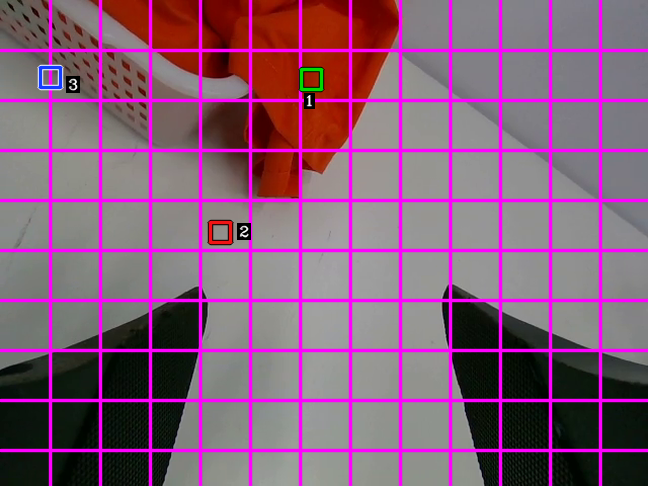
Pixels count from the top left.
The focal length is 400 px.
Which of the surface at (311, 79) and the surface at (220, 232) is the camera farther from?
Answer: The farther one is the surface at (220, 232).
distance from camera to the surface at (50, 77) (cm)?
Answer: 27.4 centimeters from the camera.
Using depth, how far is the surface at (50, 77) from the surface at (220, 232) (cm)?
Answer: Straight line: 15.9 centimeters.
